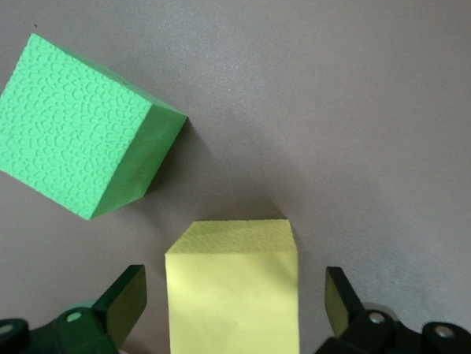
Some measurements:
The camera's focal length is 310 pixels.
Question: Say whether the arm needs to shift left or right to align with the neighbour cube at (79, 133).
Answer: Looks like left.

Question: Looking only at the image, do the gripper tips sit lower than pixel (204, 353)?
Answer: No.

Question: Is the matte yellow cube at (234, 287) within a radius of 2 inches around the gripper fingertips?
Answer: yes

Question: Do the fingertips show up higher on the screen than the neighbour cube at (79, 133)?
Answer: No.

